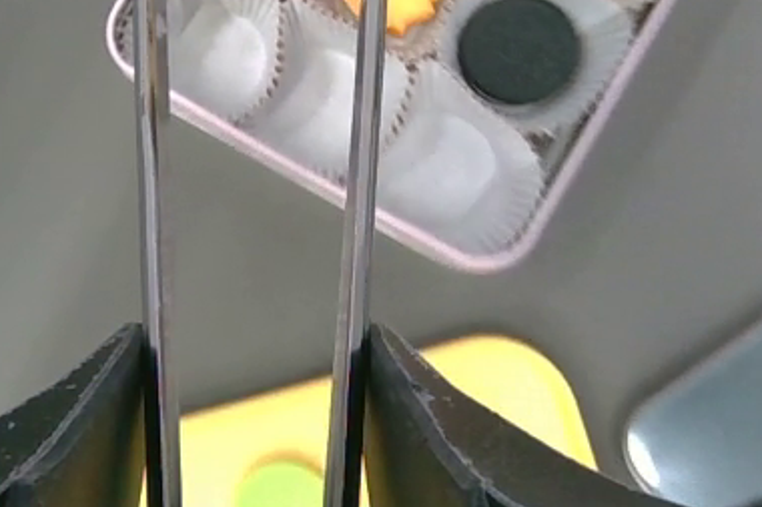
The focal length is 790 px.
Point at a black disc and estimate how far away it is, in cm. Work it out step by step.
Pixel: (518, 45)
Opposite edges: (458, 51), (580, 51)
Span in pixels = 580 - 458 = 122 px
Real span: about 5.0 cm
Distance from the camera = focal length * real span / span in pixels = 790 * 5.0 / 122 = 32.4 cm
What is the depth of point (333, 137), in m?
0.335
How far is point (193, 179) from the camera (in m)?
0.353
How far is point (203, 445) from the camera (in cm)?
34.0
